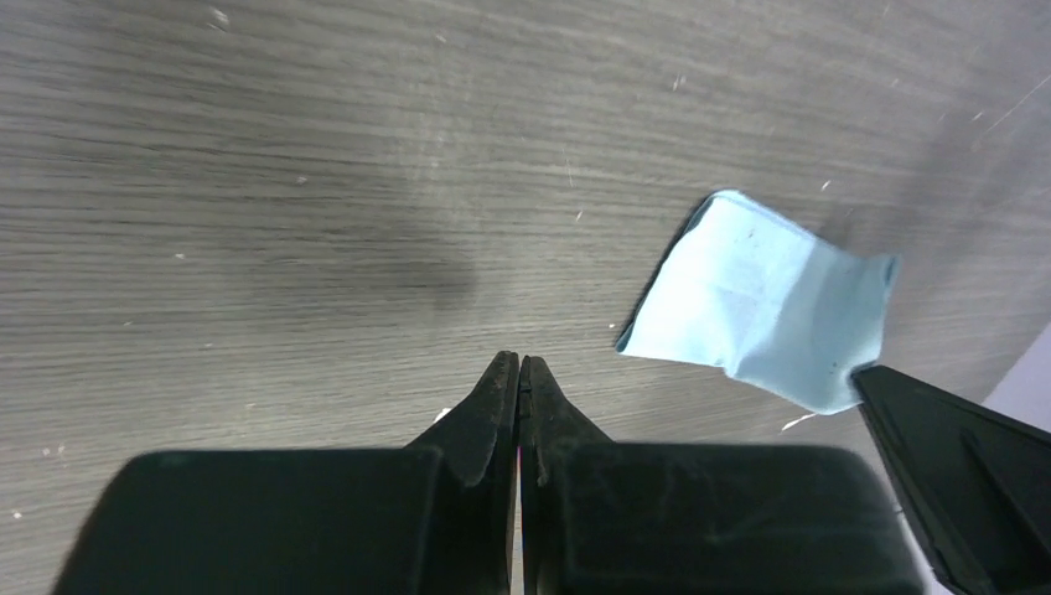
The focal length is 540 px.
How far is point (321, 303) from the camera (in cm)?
14.4
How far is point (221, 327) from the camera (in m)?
0.135
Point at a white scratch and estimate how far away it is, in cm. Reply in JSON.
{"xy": [1026, 96], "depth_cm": 23.8}
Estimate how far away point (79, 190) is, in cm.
10.7
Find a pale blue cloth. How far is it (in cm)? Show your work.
Position in the image: (764, 304)
Endpoints: (736, 377), (798, 226)
Size in the image = √((798 - 736)² + (377 - 226)²) = 163 px
True size ≈ 7.5 cm
Distance from the camera = focal length × true size / size in the image = 540 × 7.5 / 163 = 24.8 cm
